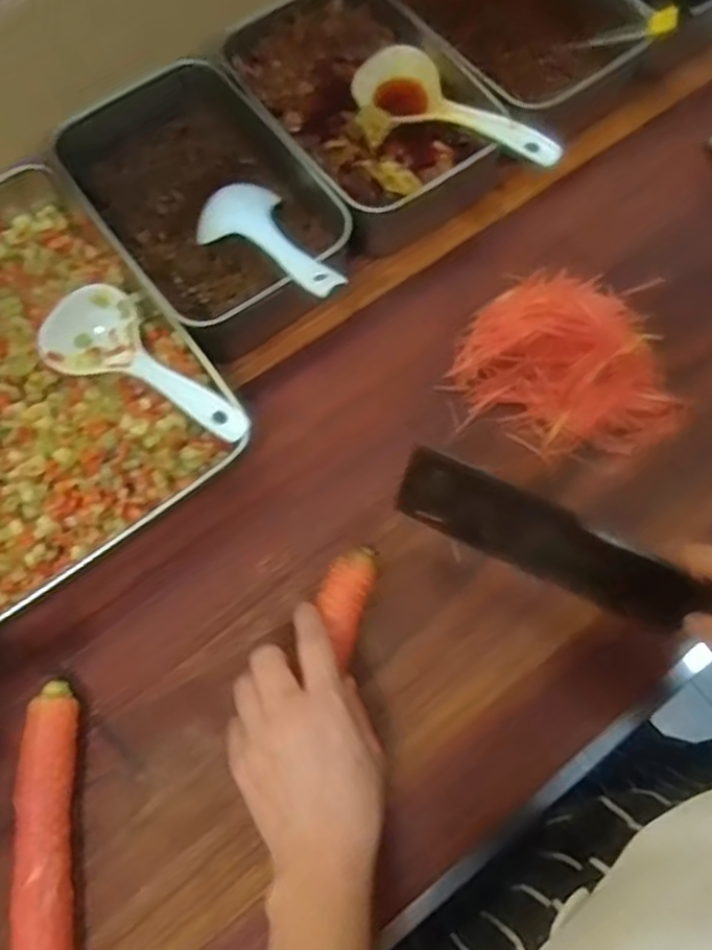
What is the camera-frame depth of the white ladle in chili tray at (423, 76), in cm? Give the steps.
Opposite edges: (358, 122), (562, 147)
Real span across the view ~ 15.8 cm
Apparent span = sqrt((562 - 358)**2 + (147 - 122)**2) = 206 px
Focal length ~ 760 px
Depth = focal length * real span / apparent span = 760 * 15.8 / 206 = 58.3 cm
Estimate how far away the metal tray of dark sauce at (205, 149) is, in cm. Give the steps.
Opposite edges: (110, 97), (273, 291)
Real span across the view ~ 19.2 cm
Apparent span = sqrt((273 - 110)**2 + (291 - 97)**2) = 253 px
Depth = focal length * real span / apparent span = 760 * 19.2 / 253 = 57.7 cm
